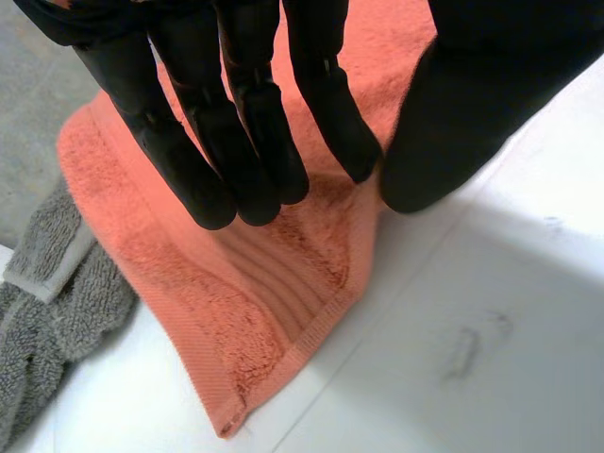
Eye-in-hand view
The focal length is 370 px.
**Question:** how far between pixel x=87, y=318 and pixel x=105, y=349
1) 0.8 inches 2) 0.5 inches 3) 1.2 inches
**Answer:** 3) 1.2 inches

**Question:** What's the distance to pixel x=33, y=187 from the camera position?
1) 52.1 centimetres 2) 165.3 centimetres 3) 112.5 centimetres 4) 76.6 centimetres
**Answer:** 1) 52.1 centimetres

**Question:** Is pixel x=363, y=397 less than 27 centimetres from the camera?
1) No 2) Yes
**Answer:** 2) Yes

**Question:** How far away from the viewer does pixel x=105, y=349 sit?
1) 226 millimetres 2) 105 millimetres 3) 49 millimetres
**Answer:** 1) 226 millimetres

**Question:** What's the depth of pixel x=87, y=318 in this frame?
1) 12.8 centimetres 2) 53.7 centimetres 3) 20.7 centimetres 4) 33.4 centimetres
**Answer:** 3) 20.7 centimetres

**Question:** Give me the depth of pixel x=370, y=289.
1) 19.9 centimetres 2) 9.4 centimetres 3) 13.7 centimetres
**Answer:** 3) 13.7 centimetres

